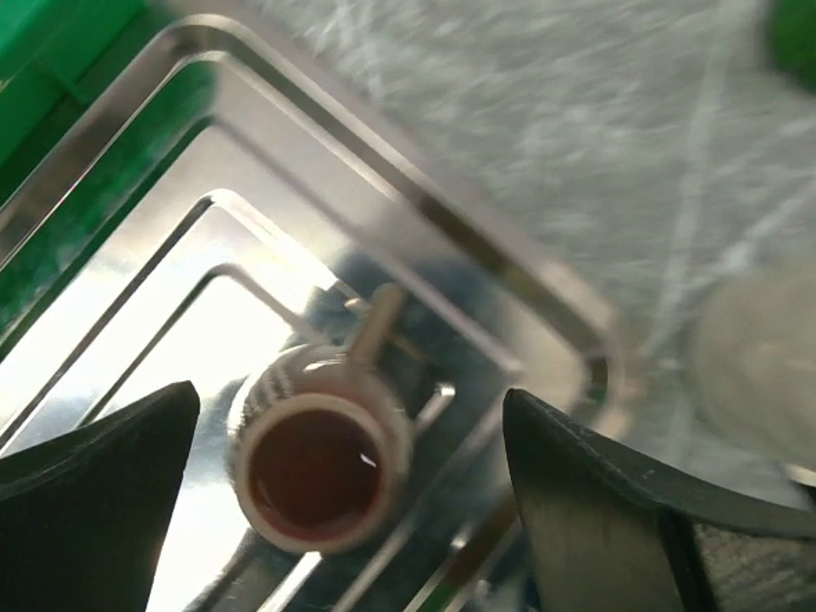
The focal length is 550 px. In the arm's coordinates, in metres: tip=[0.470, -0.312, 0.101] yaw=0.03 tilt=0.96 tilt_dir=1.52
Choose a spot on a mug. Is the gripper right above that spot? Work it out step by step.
Mug: at (318, 428)
Spot straight below the gripper: (348, 398)
Offset right in the picture ~ -0.008 m
Offset up in the picture ~ -0.008 m
Picture right, in the arm's axes = (cos(yaw), sin(yaw)) = (cos(0.03), sin(0.03)) = (1.000, 0.030)
Picture up, in the arm's axes = (-sin(yaw), cos(yaw)) = (-0.030, 1.000)
Move = offset right * picture right + offset up * picture up = -0.008 * (1.000, 0.030) + (-0.008) * (-0.030, 1.000) = (-0.008, -0.008) m
Target = tip + move = (0.470, -0.312) + (-0.008, -0.008) = (0.462, -0.320) m
Distance to move = sqrt((-0.008)**2 + (-0.008)**2) = 0.011 m
Lined up (within 0.02 m)? 0.011 < 0.02, so yes
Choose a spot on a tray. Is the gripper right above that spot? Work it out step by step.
Tray: at (281, 201)
Spot straight below the gripper: (348, 398)
Offset right in the picture ~ -0.025 m
Offset up in the picture ~ 0.078 m
Picture right, in the arm's axes = (cos(yaw), sin(yaw)) = (cos(0.03), sin(0.03)) = (1.000, 0.030)
Picture up, in the arm's axes = (-sin(yaw), cos(yaw)) = (-0.030, 1.000)
Move = offset right * picture right + offset up * picture up = -0.025 * (1.000, 0.030) + 0.078 * (-0.030, 1.000) = (-0.027, 0.077) m
Target = tip + move = (0.470, -0.312) + (-0.027, 0.077) = (0.443, -0.235) m
Distance to move = sqrt((-0.027)**2 + 0.077**2) = 0.082 m
Lined up (within 0.02 m)? 0.082 >= 0.02, so no
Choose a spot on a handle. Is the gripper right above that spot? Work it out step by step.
Handle: at (389, 299)
Spot straight below the gripper: (348, 398)
Offset right in the picture ~ 0.020 m
Offset up in the picture ~ 0.036 m
Picture right, in the arm's axes = (cos(yaw), sin(yaw)) = (cos(0.03), sin(0.03)) = (1.000, 0.030)
Picture up, in the arm's axes = (-sin(yaw), cos(yaw)) = (-0.030, 1.000)
Move = offset right * picture right + offset up * picture up = 0.020 * (1.000, 0.030) + 0.036 * (-0.030, 1.000) = (0.019, 0.037) m
Target = tip + move = (0.470, -0.312) + (0.019, 0.037) = (0.489, -0.275) m
Distance to move = sqrt(0.019**2 + 0.037**2) = 0.042 m
Lined up (within 0.02 m)? 0.042 >= 0.02, so no
